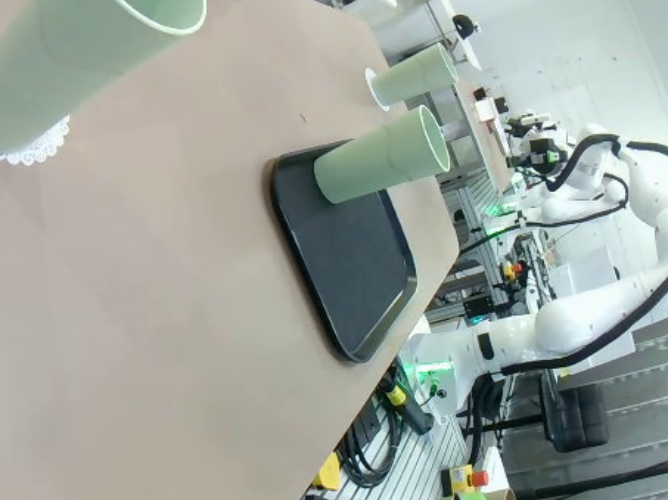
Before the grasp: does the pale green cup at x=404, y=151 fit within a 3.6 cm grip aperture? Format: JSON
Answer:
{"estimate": false}
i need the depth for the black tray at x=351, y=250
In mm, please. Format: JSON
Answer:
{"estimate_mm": 708}
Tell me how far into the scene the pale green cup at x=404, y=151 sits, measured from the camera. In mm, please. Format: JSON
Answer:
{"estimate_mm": 582}
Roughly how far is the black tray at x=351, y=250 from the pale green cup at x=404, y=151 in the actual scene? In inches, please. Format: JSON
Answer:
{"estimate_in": 6.6}
